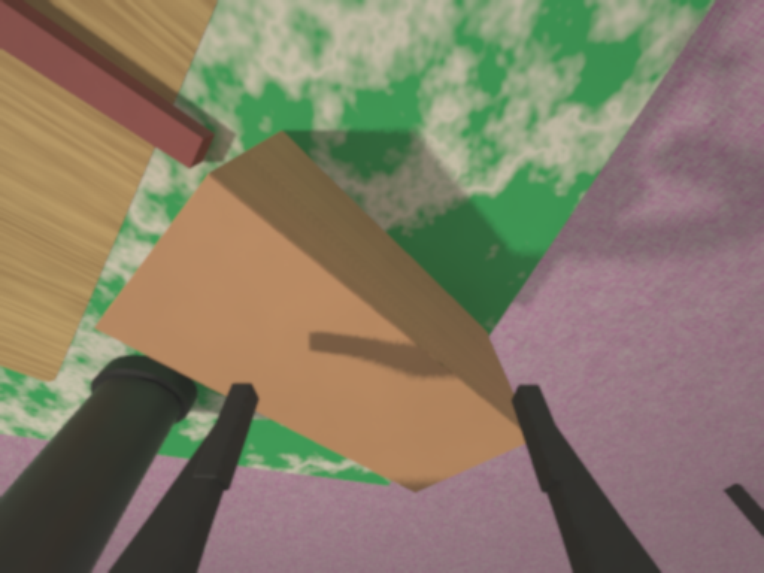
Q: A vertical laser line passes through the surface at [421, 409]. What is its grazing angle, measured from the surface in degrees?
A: 90
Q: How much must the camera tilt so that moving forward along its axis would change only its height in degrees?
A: 34
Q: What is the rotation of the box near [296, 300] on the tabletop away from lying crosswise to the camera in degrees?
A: 47
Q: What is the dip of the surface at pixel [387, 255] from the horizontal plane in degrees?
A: 90
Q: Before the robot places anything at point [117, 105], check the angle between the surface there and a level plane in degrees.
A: 0
